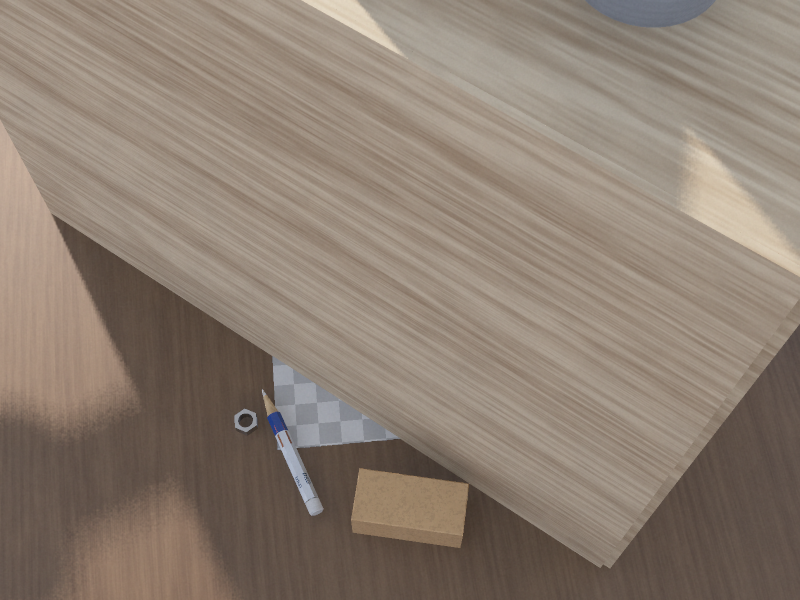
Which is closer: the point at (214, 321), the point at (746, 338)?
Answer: the point at (746, 338)
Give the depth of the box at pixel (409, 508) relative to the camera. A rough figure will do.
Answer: 81 cm
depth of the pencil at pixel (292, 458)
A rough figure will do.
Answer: 85 cm
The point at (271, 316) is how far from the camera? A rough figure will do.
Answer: 82 cm
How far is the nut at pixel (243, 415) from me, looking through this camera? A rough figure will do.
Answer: 87 cm
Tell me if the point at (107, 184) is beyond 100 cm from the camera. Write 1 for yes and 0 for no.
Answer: 0
